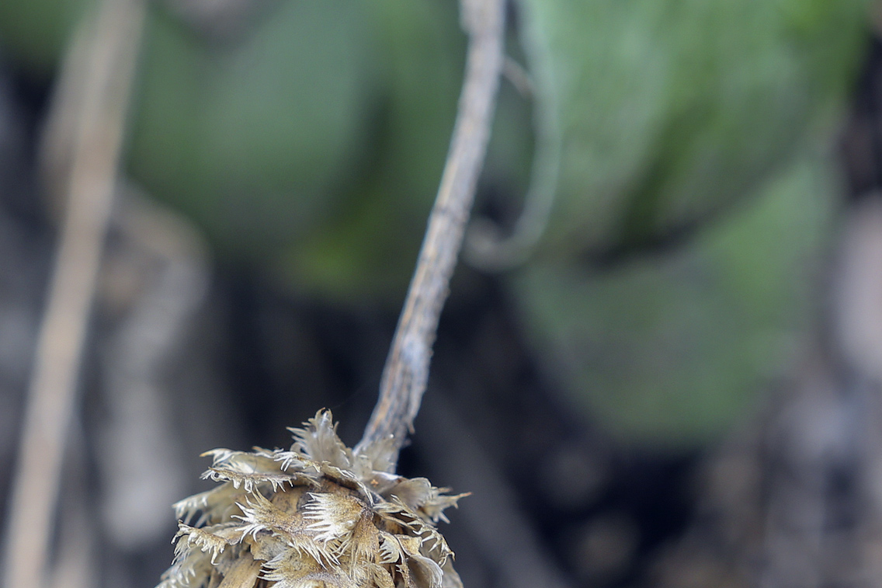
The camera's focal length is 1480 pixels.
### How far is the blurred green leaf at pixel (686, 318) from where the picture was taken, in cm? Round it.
I'd estimate 9 centimetres.

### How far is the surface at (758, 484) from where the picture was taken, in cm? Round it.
I'd estimate 10 centimetres.

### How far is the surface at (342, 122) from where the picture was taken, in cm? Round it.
I'd estimate 8 centimetres.

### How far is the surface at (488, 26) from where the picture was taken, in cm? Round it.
I'd estimate 5 centimetres.

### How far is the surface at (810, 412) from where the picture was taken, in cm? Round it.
I'd estimate 10 centimetres.

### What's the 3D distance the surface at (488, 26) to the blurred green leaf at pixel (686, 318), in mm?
42 millimetres or so.

